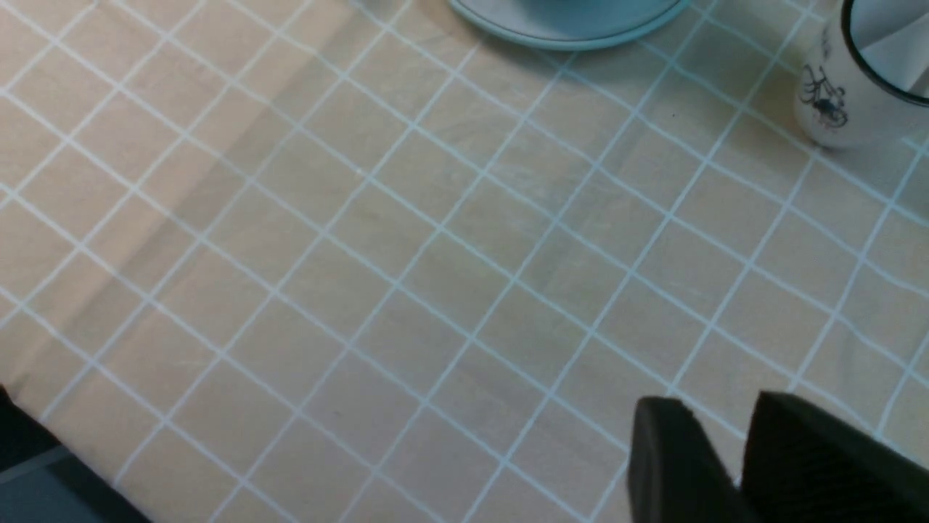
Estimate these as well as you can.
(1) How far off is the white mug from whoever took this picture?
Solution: Roughly 31.6 cm from the viewpoint.
